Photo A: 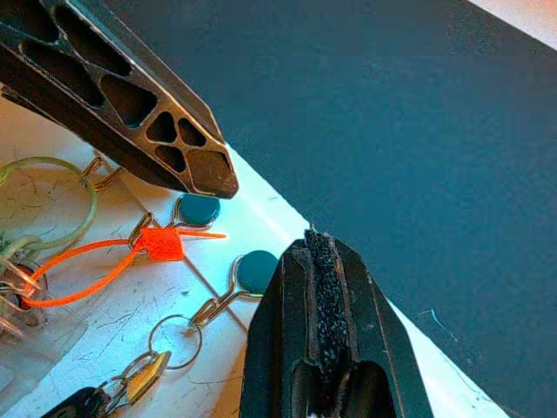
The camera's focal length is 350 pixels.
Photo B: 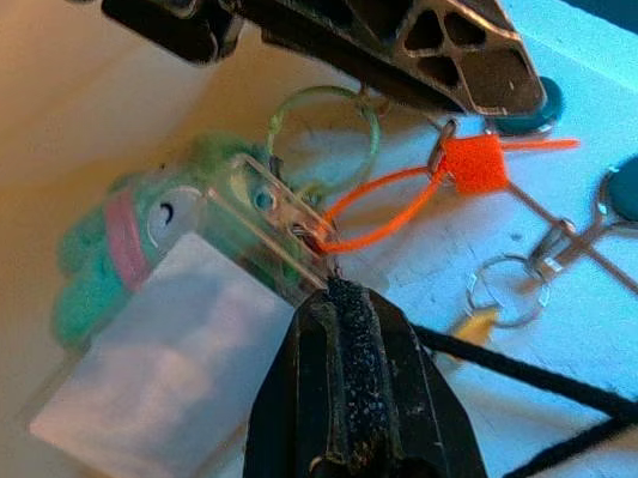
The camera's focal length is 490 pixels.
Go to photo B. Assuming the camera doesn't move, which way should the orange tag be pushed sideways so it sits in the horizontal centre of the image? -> left
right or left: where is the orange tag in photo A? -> left
